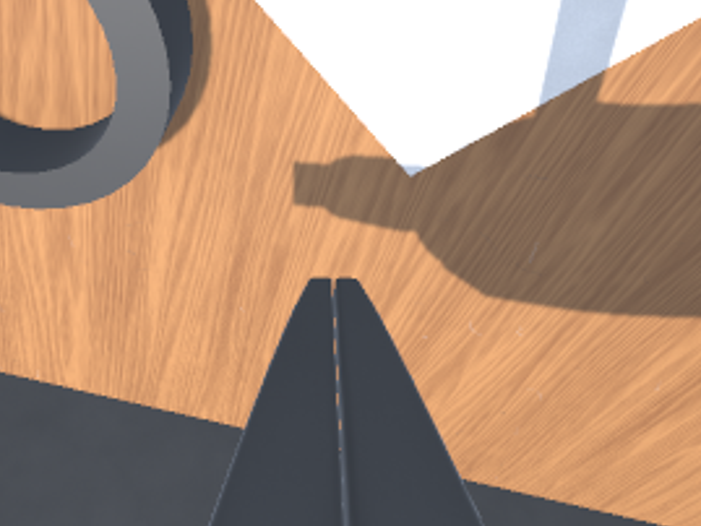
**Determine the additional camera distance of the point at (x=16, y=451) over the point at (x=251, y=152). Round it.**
32 cm

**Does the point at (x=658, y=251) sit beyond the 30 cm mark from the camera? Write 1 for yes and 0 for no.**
0

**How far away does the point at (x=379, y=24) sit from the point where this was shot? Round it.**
14 cm

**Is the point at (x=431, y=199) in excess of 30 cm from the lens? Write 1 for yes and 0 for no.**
0

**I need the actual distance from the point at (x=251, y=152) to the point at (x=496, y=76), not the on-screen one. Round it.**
8 cm

